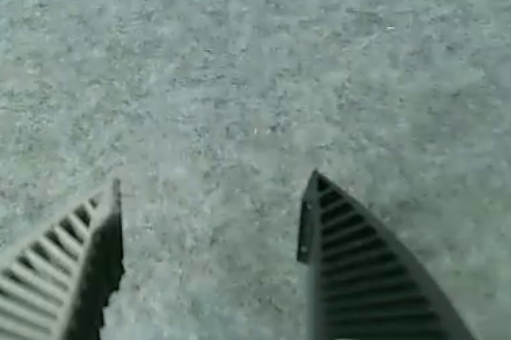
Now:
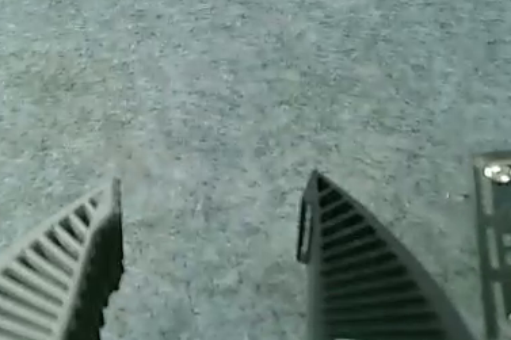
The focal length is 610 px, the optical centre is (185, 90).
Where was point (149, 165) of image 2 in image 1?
out of view
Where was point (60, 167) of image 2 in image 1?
out of view
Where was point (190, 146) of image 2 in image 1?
[7, 151]
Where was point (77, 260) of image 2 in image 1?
on the gripper
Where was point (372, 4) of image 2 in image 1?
out of view
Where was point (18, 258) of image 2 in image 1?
on the gripper
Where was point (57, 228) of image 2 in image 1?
on the gripper
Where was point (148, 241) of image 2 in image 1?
out of view
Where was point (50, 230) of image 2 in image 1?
on the gripper
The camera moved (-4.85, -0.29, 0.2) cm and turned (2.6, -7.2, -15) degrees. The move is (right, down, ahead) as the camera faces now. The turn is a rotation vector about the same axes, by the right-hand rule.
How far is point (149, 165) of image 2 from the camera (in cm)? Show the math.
Match in image 1: out of view, so can't triangulate
Depth ≈ 24.7 cm
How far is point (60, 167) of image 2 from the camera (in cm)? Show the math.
Match in image 1: out of view, so can't triangulate
Depth ≈ 25.1 cm
